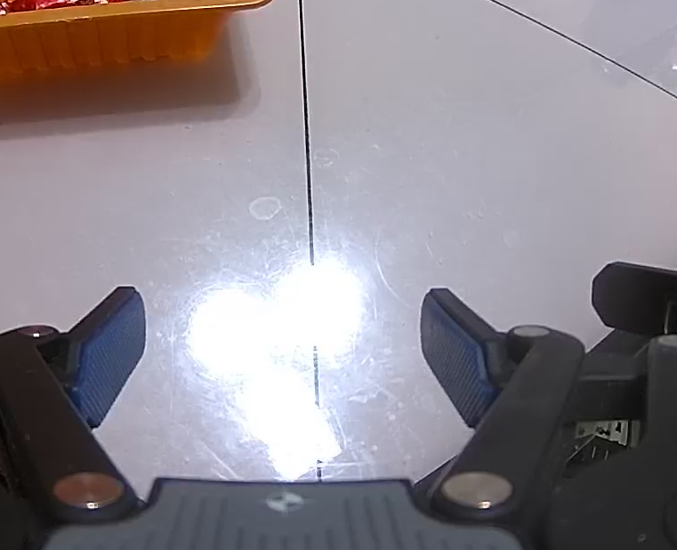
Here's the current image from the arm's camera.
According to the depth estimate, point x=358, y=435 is 305 mm from the camera.
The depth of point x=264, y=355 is 313 mm.
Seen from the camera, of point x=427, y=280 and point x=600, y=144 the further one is point x=600, y=144.
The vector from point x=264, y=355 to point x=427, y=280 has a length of 94 mm.
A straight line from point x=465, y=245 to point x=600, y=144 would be 137 mm long.
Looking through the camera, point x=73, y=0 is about 341 mm away.
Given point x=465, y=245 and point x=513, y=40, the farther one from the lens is point x=513, y=40.
